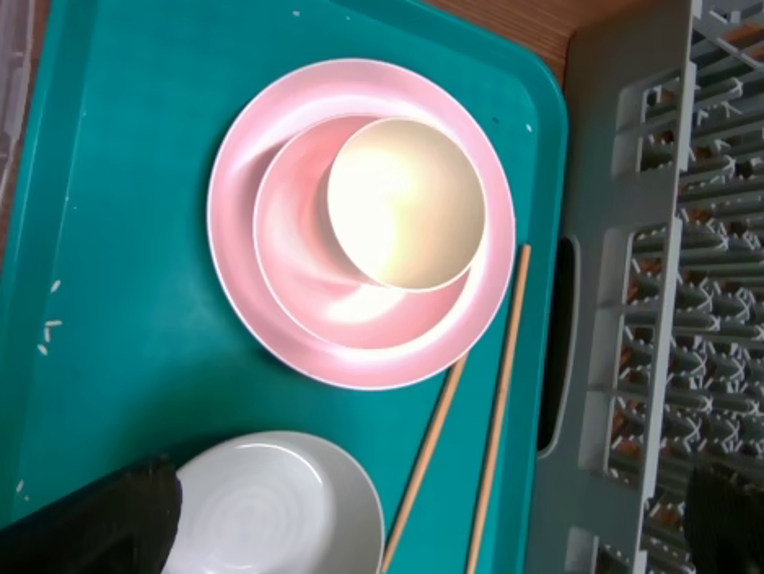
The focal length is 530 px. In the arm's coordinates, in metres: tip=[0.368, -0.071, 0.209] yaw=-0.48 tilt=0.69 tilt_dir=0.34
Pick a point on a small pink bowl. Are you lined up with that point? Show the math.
Small pink bowl: at (295, 245)
Going straight down, the gripper lands at: (236, 366)
Offset right in the image ≈ 0.025 m
Offset up in the image ≈ 0.065 m
Image right, in the arm's axes = (cos(yaw), sin(yaw)) = (cos(-0.48), sin(-0.48)) = (0.887, -0.462)
Image up, in the arm's axes = (-sin(yaw), cos(yaw)) = (0.462, 0.887)
Move = offset right × image right + offset up × image up = 0.025 × (0.887, -0.462) + 0.065 × (0.462, 0.887) = (0.052, 0.046) m
New position = tip + move = (0.368, -0.071) + (0.052, 0.046) = (0.420, -0.025) m
Distance to move = √(0.052² + 0.046²) = 0.069 m
Lined up (within 0.02 m)? 0.069 ≥ 0.02, so no
